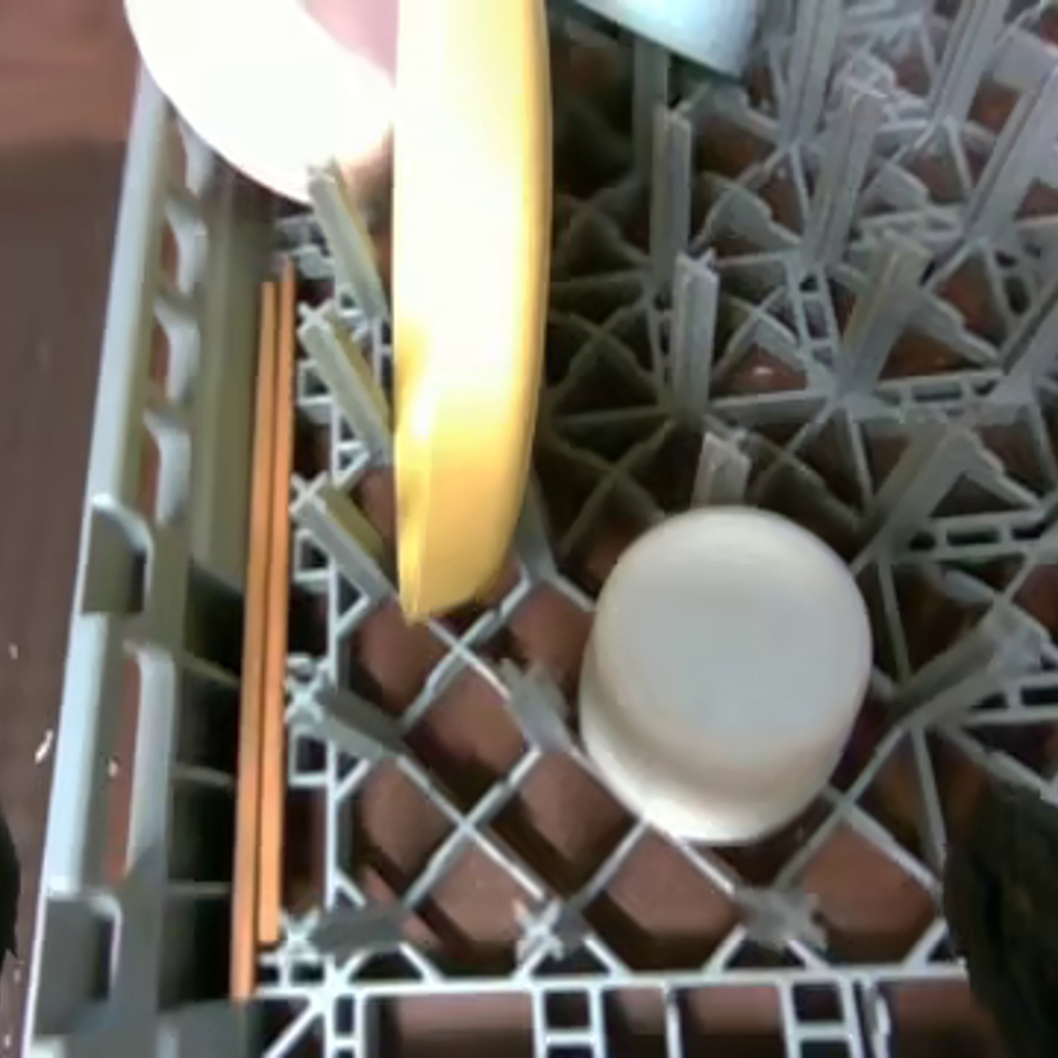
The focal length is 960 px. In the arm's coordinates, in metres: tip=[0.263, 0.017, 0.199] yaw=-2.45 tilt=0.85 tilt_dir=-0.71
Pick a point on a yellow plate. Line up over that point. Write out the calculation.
Yellow plate: pixel (468, 295)
Where the gripper would land: (594, 915)
Offset right in the image ≈ -0.009 m
Offset up in the image ≈ 0.104 m
Image right, in the arm's axes = (cos(yaw), sin(yaw)) = (cos(-2.45), sin(-2.45)) = (-0.770, -0.638)
Image up, in the arm's axes = (-sin(yaw), cos(yaw)) = (0.638, -0.770)
Move = offset right * image right + offset up * image up = -0.009 * (-0.770, -0.638) + 0.104 * (0.638, -0.770) = (0.073, -0.074) m
Target = tip + move = (0.263, 0.017) + (0.073, -0.074) = (0.336, -0.057) m
Distance to move = sqrt(0.073^2 + (-0.074)^2) = 0.104 m
Lined up to begin with (within 0.02 m)? 0.104 >= 0.02, so no
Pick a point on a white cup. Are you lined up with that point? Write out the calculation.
White cup: pixel (730, 674)
Where the gripper would land: (594, 915)
Offset right in the image ≈ 0.036 m
Offset up in the image ≈ 0.045 m
Image right, in the arm's axes = (cos(yaw), sin(yaw)) = (cos(-2.45), sin(-2.45)) = (-0.770, -0.638)
Image up, in the arm's axes = (-sin(yaw), cos(yaw)) = (0.638, -0.770)
Move = offset right * image right + offset up * image up = 0.036 * (-0.770, -0.638) + 0.045 * (0.638, -0.770) = (0.001, -0.058) m
Target = tip + move = (0.263, 0.017) + (0.001, -0.058) = (0.264, -0.041) m
Distance to move = sqrt(0.001^2 + (-0.058)^2) = 0.058 m
Lined up (within 0.02 m)? 0.058 >= 0.02, so no
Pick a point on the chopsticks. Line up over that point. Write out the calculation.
Chopsticks: pixel (260, 648)
Where the gripper would land: (594, 915)
Offset right in the image ≈ -0.103 m
Offset up in the image ≈ 0.078 m
Image right, in the arm's axes = (cos(yaw), sin(yaw)) = (cos(-2.45), sin(-2.45)) = (-0.770, -0.638)
Image up, in the arm's axes = (-sin(yaw), cos(yaw)) = (0.638, -0.770)
Move = offset right * image right + offset up * image up = -0.103 * (-0.770, -0.638) + 0.078 * (0.638, -0.770) = (0.129, 0.006) m
Target = tip + move = (0.263, 0.017) + (0.129, 0.006) = (0.392, 0.023) m
Distance to move = sqrt(0.129^2 + 0.006^2) = 0.129 m
Lined up to begin with (within 0.02 m)? 0.129 >= 0.02, so no
